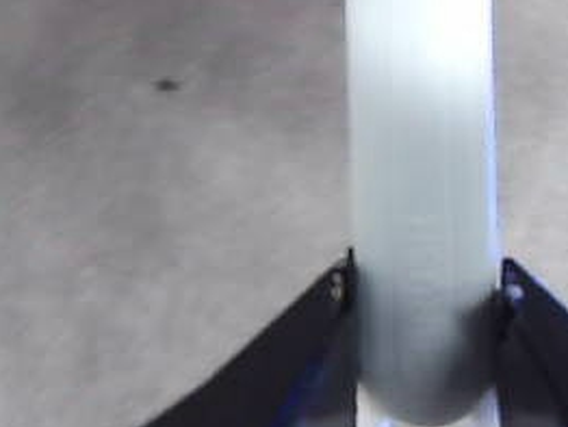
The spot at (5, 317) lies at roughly 303 mm from the camera.
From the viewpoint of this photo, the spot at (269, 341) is 109 mm away.
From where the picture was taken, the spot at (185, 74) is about 277 mm away.
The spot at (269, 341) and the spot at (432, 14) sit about 40 mm from each other.
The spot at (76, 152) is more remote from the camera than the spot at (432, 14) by 180 mm.
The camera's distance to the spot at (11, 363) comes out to 304 mm.
